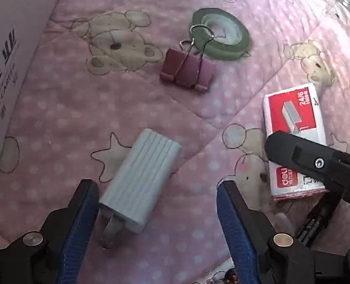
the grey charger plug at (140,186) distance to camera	117 mm.
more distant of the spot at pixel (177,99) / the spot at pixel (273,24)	The spot at pixel (273,24).
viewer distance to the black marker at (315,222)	153 mm.
